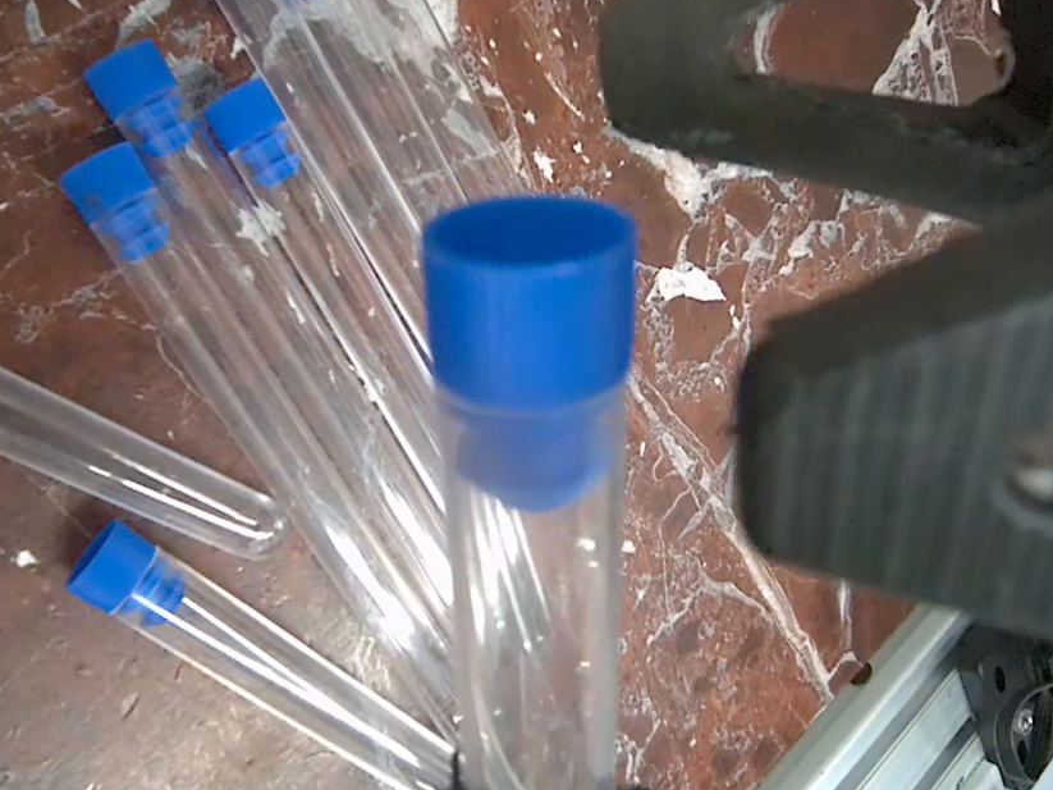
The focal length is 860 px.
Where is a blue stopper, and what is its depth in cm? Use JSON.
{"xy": [250, 124], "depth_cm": 19.0}
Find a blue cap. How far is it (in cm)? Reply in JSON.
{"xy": [122, 579], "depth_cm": 17.6}
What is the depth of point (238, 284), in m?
0.198
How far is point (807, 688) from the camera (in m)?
0.300
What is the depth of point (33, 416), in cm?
17.8
